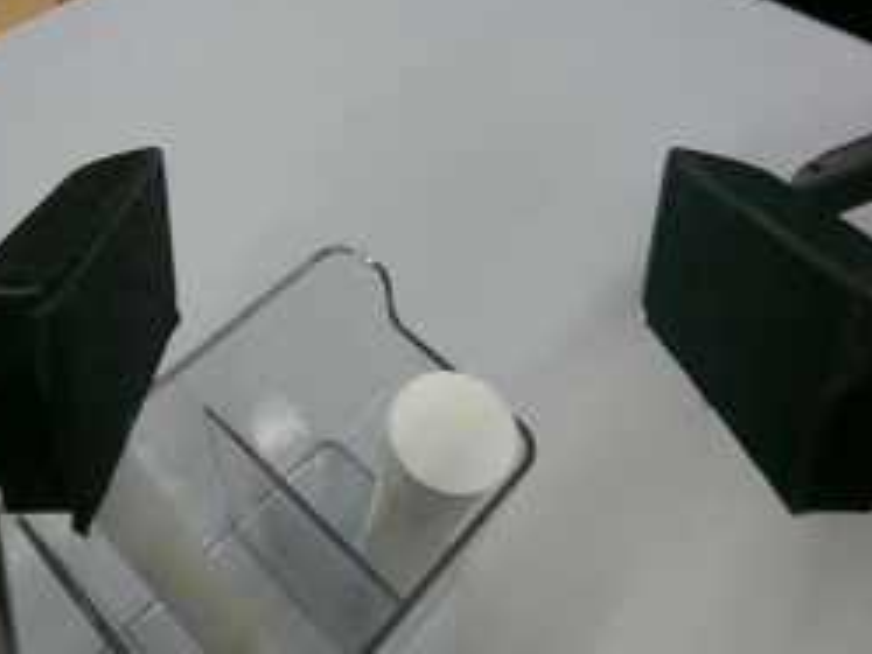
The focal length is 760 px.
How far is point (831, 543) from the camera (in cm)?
23.6
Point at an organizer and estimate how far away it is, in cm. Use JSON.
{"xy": [250, 403], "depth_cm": 18.1}
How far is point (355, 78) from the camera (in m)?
0.359
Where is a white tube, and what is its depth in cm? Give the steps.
Position in the image: (453, 445)
Opposite edges: (387, 442), (470, 511)
Apparent size = √((470 - 387)² + (511 - 442)²) = 108 px
True size ≈ 2.2 cm
Distance = focal length · true size / apparent size = 760 · 2.2 / 108 = 15.5 cm
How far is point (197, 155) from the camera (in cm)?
32.4
